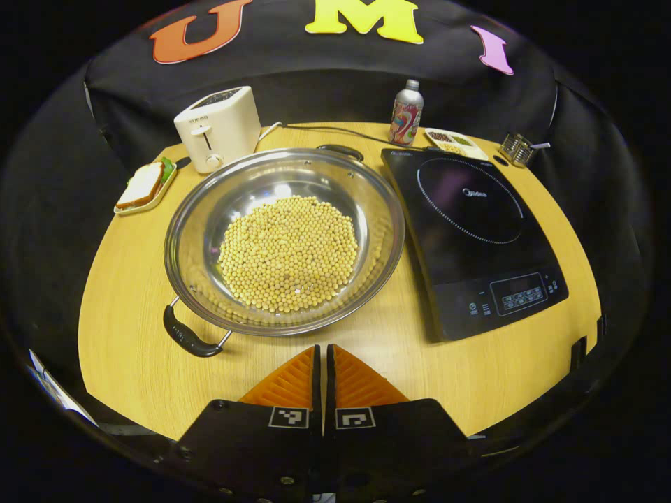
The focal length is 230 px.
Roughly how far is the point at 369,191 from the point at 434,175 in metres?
0.12

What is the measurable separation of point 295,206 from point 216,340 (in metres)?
0.23

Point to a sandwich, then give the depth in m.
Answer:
[145,184], 0.317 m

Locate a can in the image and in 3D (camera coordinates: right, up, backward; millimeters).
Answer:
(407, 113), at (149, 322, -361)

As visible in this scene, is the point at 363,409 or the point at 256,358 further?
the point at 256,358

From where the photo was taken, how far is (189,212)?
24.7 cm

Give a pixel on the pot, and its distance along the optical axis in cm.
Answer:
(284, 239), 28.9 cm

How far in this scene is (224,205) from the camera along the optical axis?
0.29 m

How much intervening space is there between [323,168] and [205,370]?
332 mm

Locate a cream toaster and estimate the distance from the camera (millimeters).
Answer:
(219, 127), 291 millimeters

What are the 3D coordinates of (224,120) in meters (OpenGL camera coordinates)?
(-0.188, 0.256, -0.284)

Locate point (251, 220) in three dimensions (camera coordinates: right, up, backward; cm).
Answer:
(-12.2, 5.2, -30.7)

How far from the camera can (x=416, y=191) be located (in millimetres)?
280

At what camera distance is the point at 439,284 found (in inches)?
8.17

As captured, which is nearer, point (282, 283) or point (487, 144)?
point (282, 283)

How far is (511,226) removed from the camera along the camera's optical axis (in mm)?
250

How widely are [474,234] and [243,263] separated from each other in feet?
0.97

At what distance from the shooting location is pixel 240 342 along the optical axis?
0.21 meters

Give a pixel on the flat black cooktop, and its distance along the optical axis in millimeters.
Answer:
[471,237], 238 millimeters

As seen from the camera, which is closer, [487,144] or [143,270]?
[143,270]

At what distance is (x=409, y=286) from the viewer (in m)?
0.26

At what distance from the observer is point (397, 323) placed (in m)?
0.23
